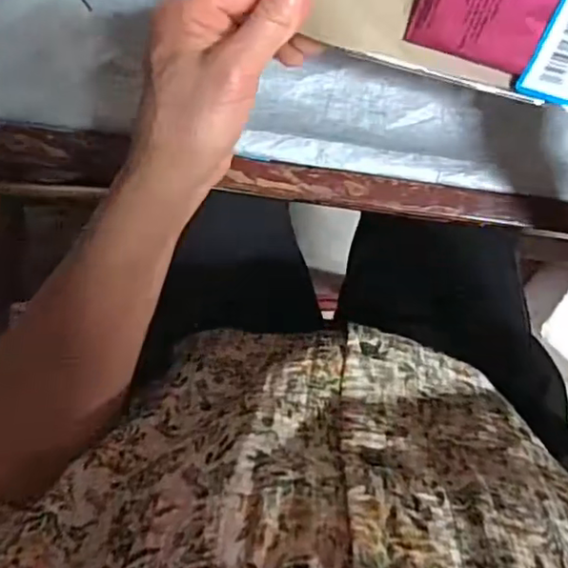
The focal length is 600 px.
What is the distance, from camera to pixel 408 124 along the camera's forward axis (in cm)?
39.0

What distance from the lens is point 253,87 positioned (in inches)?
10.87

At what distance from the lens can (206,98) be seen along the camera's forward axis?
0.267 metres

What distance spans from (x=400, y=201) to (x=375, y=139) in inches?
1.74

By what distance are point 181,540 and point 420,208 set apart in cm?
22.5

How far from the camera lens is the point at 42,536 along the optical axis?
279mm

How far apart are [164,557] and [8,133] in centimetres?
26.8

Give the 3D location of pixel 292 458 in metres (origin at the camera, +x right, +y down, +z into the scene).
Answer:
(0.004, 0.075, 0.303)

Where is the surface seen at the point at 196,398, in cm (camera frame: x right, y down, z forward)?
(-4.9, 5.9, 36.5)

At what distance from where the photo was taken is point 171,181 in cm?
28.7

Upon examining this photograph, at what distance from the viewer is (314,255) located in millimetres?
1085

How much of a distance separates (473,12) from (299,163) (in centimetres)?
15.1

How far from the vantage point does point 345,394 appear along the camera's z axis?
0.367m

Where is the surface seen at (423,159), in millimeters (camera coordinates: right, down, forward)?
(91, -83, 380)

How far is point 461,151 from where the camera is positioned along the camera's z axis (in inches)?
15.16

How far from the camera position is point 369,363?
1.267 feet
